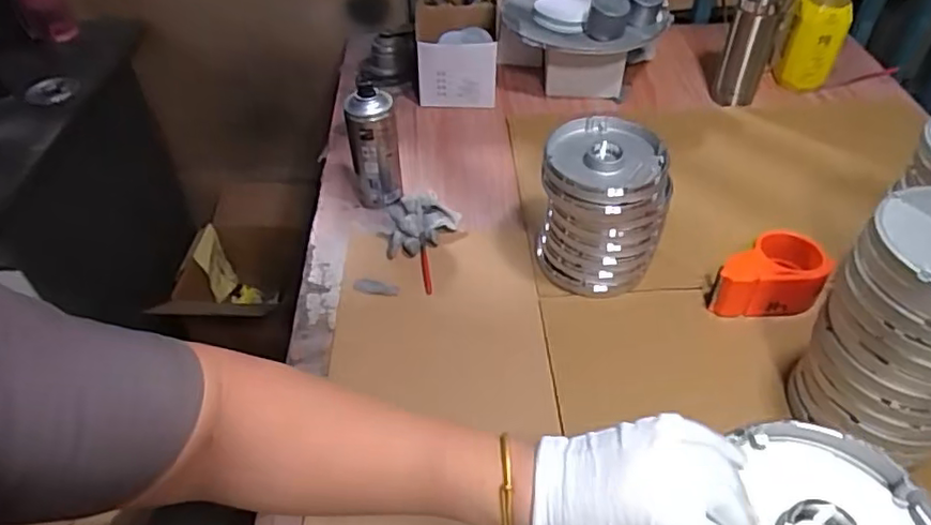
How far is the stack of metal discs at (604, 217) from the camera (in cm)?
76.9
